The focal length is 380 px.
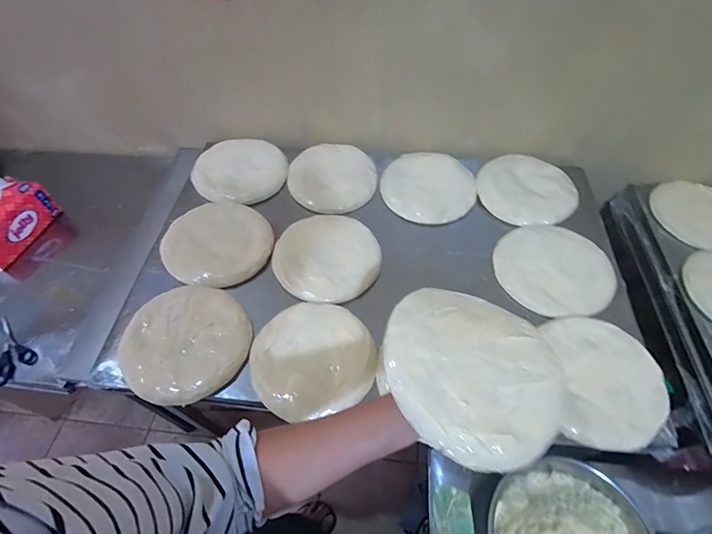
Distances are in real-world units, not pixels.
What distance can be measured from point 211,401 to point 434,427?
381 millimetres

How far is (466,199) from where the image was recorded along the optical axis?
2.722 feet

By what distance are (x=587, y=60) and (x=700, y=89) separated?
243mm

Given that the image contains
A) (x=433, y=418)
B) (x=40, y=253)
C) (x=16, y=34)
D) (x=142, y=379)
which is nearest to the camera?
(x=433, y=418)

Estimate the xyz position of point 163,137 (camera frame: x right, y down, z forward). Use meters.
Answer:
(-0.529, -0.357, 1.053)

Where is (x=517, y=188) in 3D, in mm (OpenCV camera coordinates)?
(348, -170, 828)

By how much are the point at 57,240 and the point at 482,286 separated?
3.233ft

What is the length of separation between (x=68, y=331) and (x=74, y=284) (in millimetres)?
132

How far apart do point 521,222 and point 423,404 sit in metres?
0.55

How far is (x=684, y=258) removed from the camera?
78.9cm

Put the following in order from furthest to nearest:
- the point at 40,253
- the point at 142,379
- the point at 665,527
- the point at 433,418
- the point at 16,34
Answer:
the point at 40,253 > the point at 16,34 > the point at 665,527 > the point at 142,379 > the point at 433,418

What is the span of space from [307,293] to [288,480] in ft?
1.23

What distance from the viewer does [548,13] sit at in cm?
69.0

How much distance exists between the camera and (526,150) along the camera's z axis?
0.89 m

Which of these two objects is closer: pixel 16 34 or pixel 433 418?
pixel 433 418

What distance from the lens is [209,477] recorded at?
0.33m

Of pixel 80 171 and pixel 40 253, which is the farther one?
pixel 80 171

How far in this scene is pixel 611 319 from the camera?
66.4cm

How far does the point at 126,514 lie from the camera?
0.811 ft

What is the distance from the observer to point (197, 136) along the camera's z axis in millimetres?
1051

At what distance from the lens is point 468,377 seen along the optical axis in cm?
40.1

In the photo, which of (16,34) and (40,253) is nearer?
(16,34)

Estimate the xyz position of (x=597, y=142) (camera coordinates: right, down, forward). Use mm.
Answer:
(541, -279, 858)
